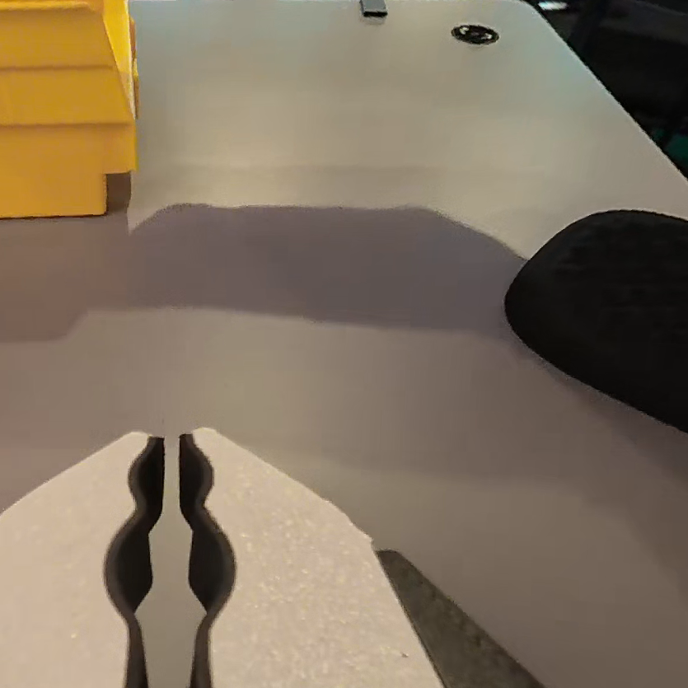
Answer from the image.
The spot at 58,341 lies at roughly 11 inches from the camera.
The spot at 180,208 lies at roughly 15 inches from the camera.
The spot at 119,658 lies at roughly 3 inches from the camera.
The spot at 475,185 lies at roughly 17 inches from the camera.
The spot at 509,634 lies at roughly 9 inches from the camera.
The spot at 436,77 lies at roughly 22 inches from the camera.
